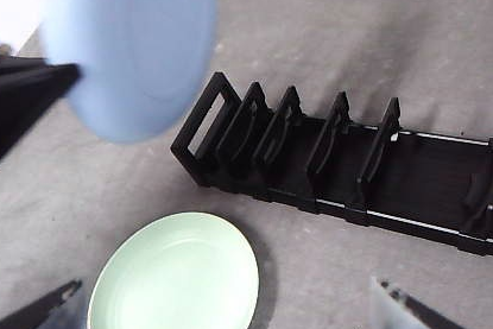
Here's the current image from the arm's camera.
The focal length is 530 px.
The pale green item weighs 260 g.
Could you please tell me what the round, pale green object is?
A plate

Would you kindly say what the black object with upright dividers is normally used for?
Holding dishes upright

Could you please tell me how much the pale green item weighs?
260 g

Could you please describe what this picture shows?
A black rack with upright dividers and a pale green plate sit on a grey surface, with a light blue plate held above them near the top left.

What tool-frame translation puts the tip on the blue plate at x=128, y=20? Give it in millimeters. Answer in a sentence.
My fingers reach the blue plate at x=128, y=20 once I move 76 mm to the left, 47 mm up and 280 mm forward.

